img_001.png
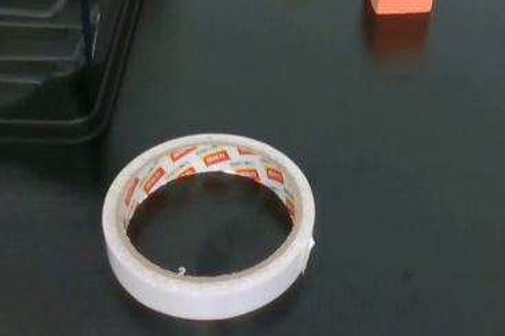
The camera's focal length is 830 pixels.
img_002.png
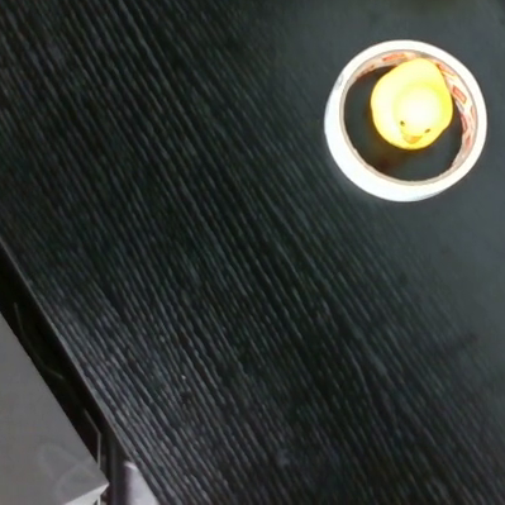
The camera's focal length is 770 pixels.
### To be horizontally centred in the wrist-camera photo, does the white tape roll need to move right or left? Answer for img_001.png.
Right

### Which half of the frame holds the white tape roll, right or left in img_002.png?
Right

